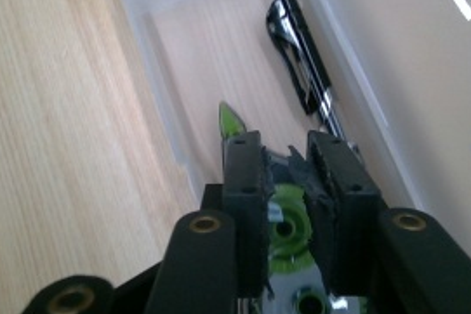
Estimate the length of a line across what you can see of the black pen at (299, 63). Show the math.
Actual span ≈ 1.3 cm
Edges: (288, 68), (319, 56)
Span in pixels = √((319 - 288)² + (68 - 56)²) = 33 px
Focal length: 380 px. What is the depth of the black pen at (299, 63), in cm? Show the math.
Depth = focal length × actual span / span in pixels = 380 × 1.3 / 33 = 15.0 cm
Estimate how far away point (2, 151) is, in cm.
15.8
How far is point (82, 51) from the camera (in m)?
0.165
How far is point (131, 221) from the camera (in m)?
0.149
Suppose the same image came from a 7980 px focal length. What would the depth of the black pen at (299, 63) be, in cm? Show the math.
Depth = focal length × actual span / span in pixels = 7980 × 1.3 / 33 = 314.4 cm
